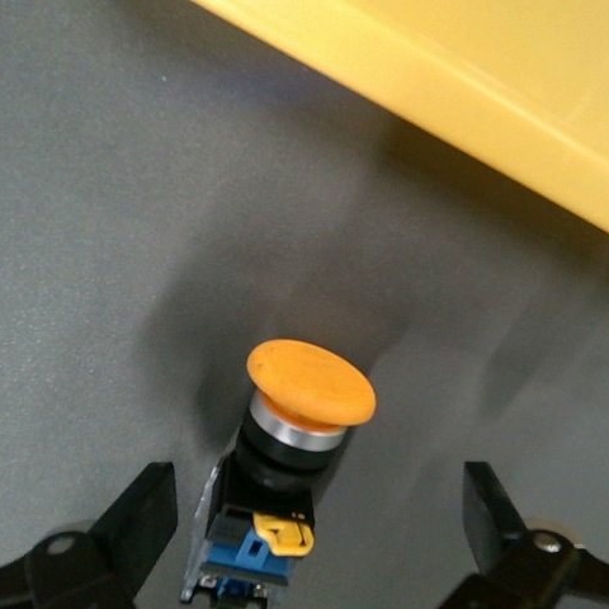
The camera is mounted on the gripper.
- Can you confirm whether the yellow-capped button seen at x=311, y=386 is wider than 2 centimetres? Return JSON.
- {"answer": true}
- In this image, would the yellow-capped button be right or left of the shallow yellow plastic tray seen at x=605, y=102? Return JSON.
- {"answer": "left"}
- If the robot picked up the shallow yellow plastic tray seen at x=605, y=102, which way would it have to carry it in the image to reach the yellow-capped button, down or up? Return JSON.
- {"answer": "down"}
